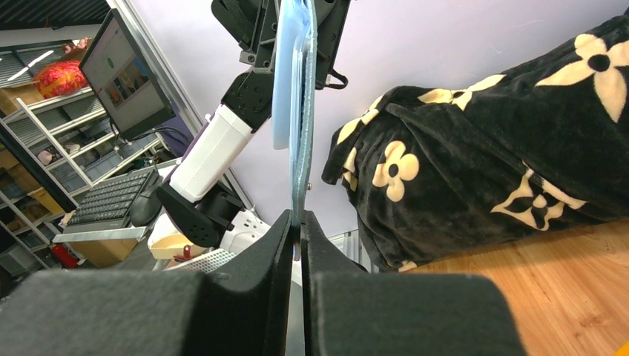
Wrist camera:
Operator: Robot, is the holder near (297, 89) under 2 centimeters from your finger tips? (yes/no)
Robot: no
